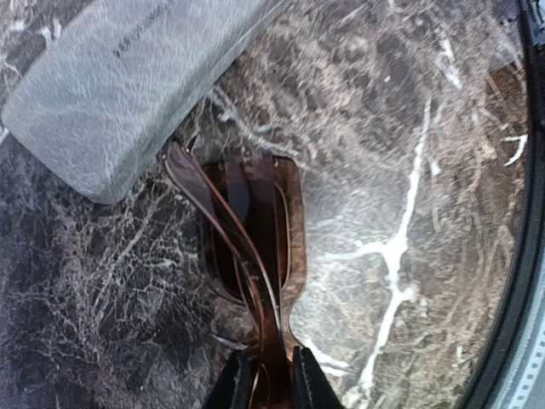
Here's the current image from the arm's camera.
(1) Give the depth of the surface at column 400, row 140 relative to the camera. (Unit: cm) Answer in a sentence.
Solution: In this image, the depth of the surface at column 400, row 140 is roughly 15.1 cm.
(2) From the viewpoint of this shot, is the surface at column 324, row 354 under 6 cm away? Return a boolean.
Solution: false
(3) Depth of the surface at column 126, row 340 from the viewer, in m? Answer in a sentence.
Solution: The surface at column 126, row 340 is at a depth of 0.115 m.
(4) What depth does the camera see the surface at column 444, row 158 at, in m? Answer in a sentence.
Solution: The z-distance from the camera to the surface at column 444, row 158 is 0.156 m.
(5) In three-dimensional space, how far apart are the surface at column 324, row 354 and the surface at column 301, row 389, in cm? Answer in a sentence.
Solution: The straight-line distance between the surface at column 324, row 354 and the surface at column 301, row 389 is 7.4 cm.
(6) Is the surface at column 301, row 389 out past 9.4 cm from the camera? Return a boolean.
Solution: false
